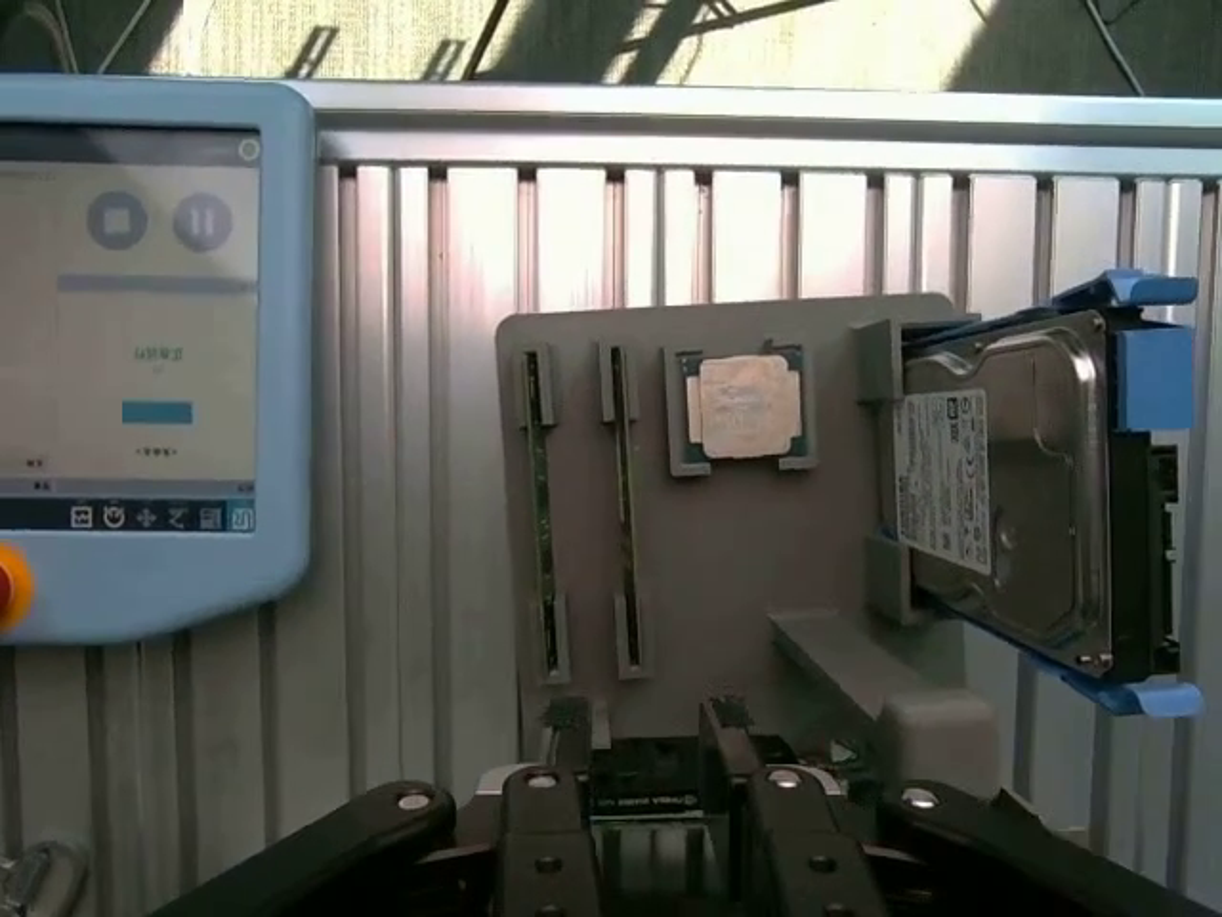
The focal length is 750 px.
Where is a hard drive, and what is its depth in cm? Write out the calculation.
Pixel: (1033, 491)
Edge pixels: (1032, 650), (1041, 310)
Apparent size = sqrt((1041 - 1032)**2 + (650 - 310)**2) = 340 px
True size ~ 10.3 cm
Depth = focal length * true size / apparent size = 750 * 10.3 / 340 = 22.7 cm
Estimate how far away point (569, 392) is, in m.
0.336
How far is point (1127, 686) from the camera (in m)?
0.197
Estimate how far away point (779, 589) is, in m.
0.345
